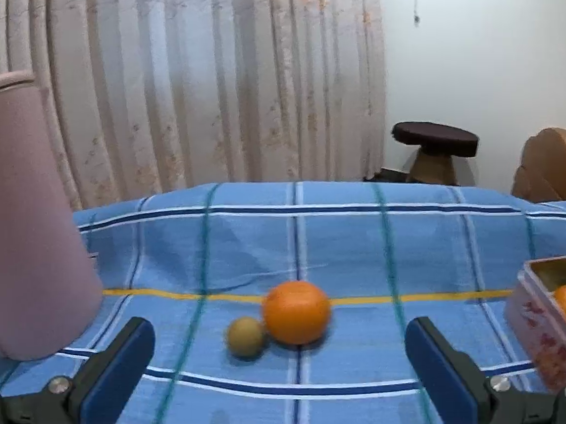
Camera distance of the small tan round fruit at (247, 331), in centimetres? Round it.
around 19 centimetres
